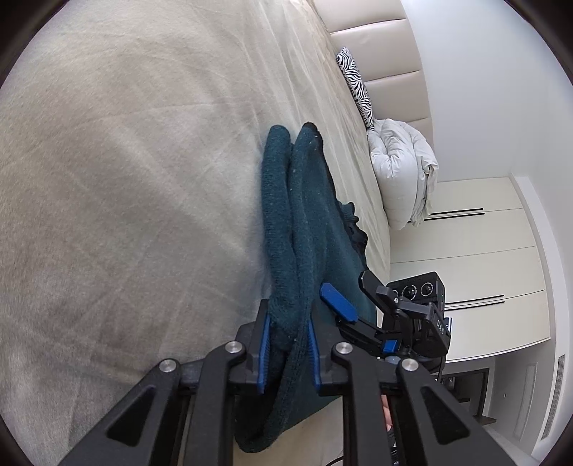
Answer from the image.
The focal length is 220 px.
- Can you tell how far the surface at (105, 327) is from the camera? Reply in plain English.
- The photo places the surface at (105, 327) at a depth of 51 mm.
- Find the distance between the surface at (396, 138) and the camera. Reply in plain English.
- The photo places the surface at (396, 138) at a depth of 1126 mm.
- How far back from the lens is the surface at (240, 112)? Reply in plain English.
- The camera is separated from the surface at (240, 112) by 126 mm.
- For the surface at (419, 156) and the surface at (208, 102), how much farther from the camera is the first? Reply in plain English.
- The additional distance from the camera to the surface at (419, 156), beyond the surface at (208, 102), is 980 mm.
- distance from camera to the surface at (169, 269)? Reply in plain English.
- Relative to the camera, the surface at (169, 269) sits at a depth of 80 mm.
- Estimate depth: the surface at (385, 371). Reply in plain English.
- The surface at (385, 371) sits 66 mm from the camera.
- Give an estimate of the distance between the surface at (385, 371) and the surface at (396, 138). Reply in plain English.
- The distance separating the surface at (385, 371) and the surface at (396, 138) is roughly 1440 mm.
